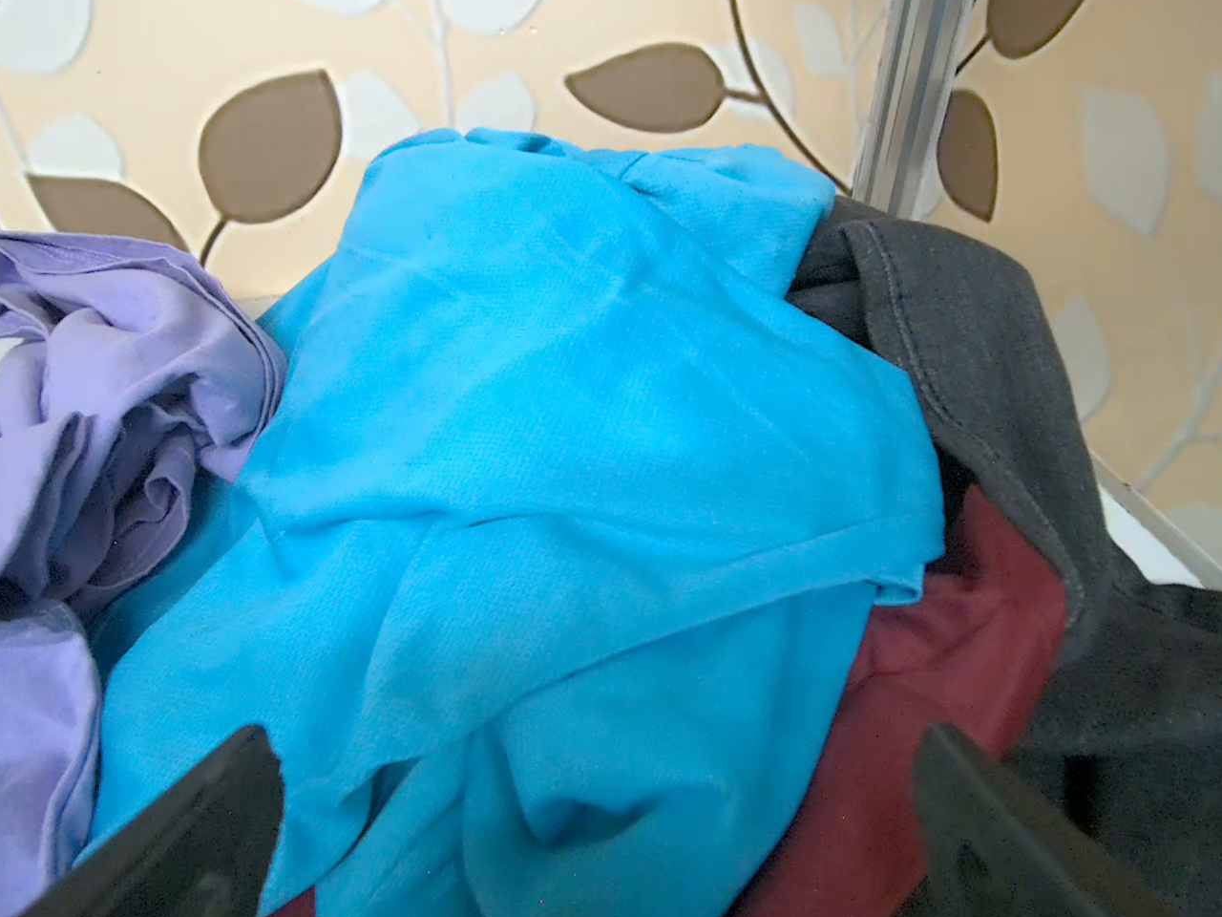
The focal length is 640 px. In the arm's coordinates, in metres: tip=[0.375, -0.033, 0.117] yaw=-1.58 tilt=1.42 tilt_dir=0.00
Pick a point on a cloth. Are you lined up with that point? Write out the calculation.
Cloth: at (591, 483)
Going straight down, the gripper lands at: (591, 888)
Error right in the picture ≈ 0.002 m
Error up in the picture ≈ 0.071 m
Picture right, in the arm's axes = (cos(yaw), sin(yaw)) = (cos(-1.58), sin(-1.58)) = (-0.009, -1.000)
Picture up, in the arm's axes = (-sin(yaw), cos(yaw)) = (1.000, -0.009)
Move = error right · picture right + error up · picture up = 0.002 · (-0.009, -1.000) + 0.071 · (1.000, -0.009) = (0.071, -0.003) m
Goal = tip + move = (0.375, -0.033) + (0.071, -0.003) = (0.446, -0.036) m
Length of the move = √(0.071² + (-0.003)²) = 0.071 m
Lined up (within 0.02 m)? 0.071 ≥ 0.02, so no
